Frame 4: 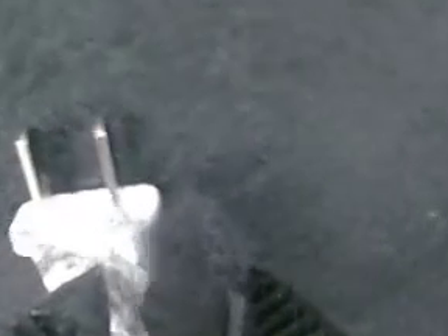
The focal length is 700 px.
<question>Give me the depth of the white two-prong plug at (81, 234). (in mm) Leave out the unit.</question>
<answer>115</answer>
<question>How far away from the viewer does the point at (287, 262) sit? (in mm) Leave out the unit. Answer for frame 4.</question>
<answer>126</answer>
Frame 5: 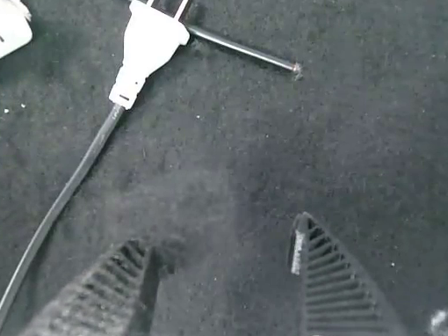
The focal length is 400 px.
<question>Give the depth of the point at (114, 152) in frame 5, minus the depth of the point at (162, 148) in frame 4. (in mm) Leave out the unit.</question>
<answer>49</answer>
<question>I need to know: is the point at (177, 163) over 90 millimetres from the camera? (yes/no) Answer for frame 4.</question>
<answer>Yes</answer>
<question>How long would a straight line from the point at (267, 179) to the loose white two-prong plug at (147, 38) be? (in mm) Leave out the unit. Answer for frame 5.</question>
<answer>73</answer>
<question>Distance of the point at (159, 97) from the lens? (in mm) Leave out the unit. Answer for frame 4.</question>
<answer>113</answer>
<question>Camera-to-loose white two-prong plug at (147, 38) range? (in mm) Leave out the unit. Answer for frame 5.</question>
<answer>158</answer>
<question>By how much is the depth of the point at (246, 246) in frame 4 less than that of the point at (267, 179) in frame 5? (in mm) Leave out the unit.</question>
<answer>35</answer>
